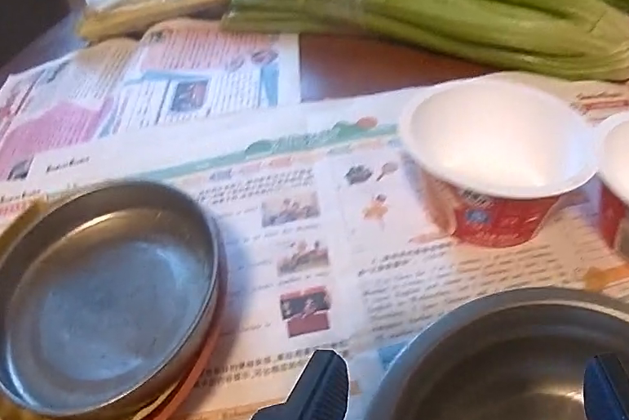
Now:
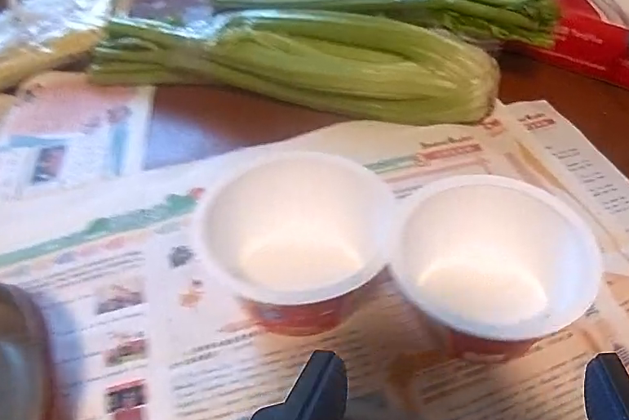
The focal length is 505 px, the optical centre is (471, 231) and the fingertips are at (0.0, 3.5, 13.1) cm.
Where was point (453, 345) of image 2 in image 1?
out of view
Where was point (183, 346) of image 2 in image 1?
[371, 255]
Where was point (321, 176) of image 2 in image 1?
[510, 104]
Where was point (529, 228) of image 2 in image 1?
out of view
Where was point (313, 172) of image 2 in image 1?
[503, 99]
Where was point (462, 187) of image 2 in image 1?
out of view
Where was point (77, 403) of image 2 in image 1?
[244, 310]
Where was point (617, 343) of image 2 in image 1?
out of view
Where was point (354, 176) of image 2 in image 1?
[545, 104]
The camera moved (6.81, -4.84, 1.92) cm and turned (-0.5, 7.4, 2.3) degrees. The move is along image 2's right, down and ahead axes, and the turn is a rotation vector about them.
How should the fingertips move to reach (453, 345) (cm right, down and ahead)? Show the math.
Same point in image 1: out of view, so can't triangulate
Depth by eye ≈ 24.5 cm
Right of the camera = (x − centre x) × depth ÷ focal length = (453 − 471) × 24.5 ÷ 505 = -0.9 cm
Down from the camera = (y − centre y) × depth ÷ focal length = (345 − 231) × 24.5 ÷ 505 = 5.5 cm
From the fingertips = (right, down, depth) − fingertips = (-0.9, 5.5, 24.5) − (0.0, 3.5, 13.1) = (-0.9, 2.0, 11.4) cm
Between the fingers? no
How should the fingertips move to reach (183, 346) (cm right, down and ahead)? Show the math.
Same point in image 1: (371, 255)
Lens distortion: too large to triangulate
Depth by eye ≈ 23.3 cm
Right of the camera ≈ -15.4 cm
Down from the camera ≈ 6.2 cm
From the fingertips = (right, down, depth) − fingertips = (-15.4, 6.2, 23.3) − (0.0, 3.5, 13.1) = (-15.4, 2.7, 10.2) cm
Between the fingers? no
